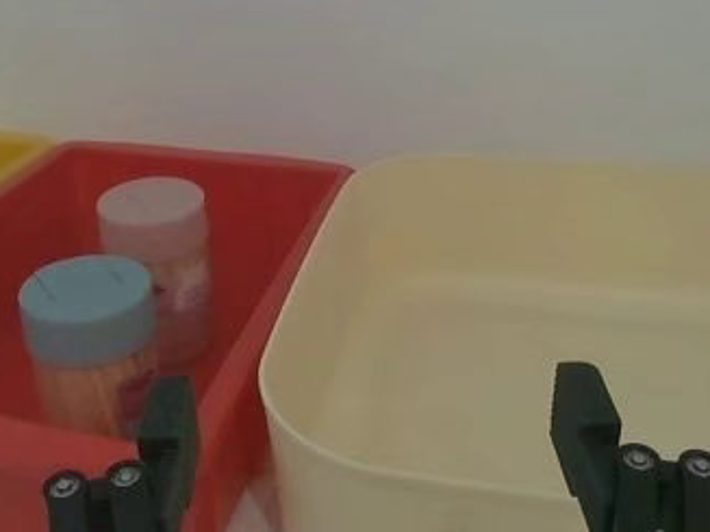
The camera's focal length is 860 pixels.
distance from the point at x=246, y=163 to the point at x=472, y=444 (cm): 19.4
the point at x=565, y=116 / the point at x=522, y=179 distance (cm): 6.5
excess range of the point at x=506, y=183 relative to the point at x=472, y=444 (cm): 8.7
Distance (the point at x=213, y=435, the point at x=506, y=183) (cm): 24.9
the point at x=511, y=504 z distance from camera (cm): 23.7
